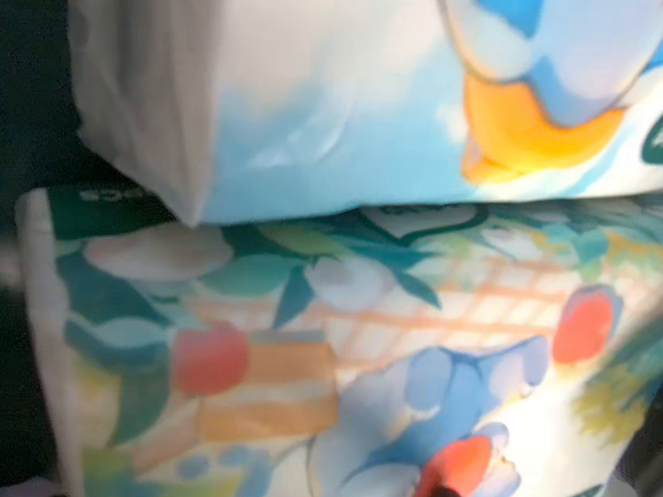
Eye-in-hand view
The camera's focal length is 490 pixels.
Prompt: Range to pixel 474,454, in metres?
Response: I'd say 0.101m.

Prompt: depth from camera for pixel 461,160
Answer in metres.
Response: 0.064m.

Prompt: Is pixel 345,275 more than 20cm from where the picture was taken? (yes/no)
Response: no

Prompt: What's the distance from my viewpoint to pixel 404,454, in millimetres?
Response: About 85mm.

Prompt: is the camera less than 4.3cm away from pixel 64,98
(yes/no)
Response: no

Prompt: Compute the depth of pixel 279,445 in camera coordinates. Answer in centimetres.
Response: Pixel 279,445 sits about 7.0cm away.

